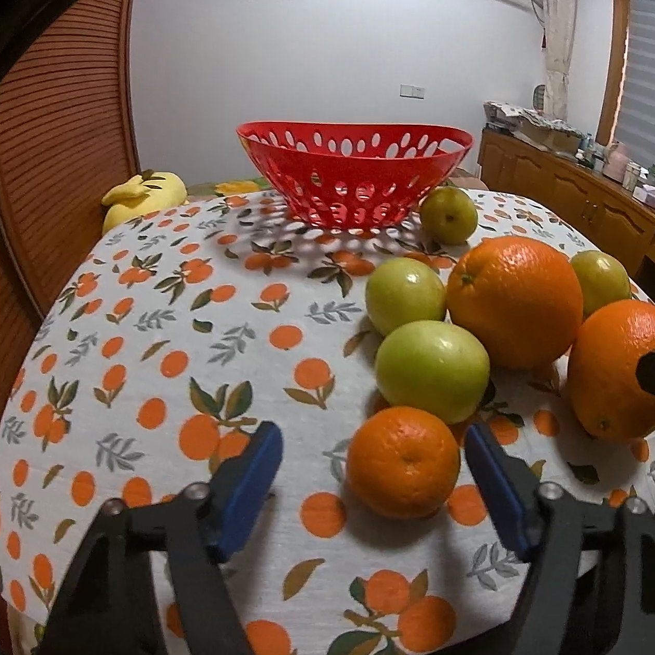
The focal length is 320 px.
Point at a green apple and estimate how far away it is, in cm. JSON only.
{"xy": [431, 365], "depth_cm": 13.3}
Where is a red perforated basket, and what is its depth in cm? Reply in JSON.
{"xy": [345, 176], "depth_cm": 22.3}
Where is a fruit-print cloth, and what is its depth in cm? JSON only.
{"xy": [212, 319], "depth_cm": 20.5}
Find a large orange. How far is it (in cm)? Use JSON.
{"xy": [514, 290], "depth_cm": 14.0}
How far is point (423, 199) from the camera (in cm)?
28.5
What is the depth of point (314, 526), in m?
0.120
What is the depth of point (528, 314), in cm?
14.1
